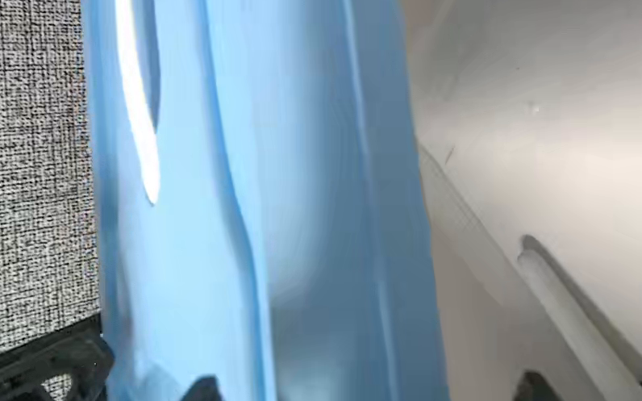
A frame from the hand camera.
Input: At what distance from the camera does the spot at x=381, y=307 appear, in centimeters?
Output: 8.2 cm
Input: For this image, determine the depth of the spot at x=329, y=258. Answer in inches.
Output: 3.4 in
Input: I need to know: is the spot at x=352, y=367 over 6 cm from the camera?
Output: yep
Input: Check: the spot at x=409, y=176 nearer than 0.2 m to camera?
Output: yep
